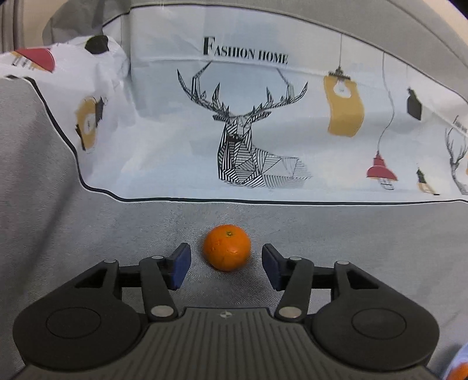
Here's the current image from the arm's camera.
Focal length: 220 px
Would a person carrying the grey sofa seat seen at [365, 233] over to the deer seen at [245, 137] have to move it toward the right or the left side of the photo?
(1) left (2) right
1
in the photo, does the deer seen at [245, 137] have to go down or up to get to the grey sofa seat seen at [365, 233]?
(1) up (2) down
2
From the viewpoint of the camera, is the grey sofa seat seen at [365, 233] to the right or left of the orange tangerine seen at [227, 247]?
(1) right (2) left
1
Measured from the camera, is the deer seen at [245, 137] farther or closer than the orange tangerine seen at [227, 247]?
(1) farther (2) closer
1
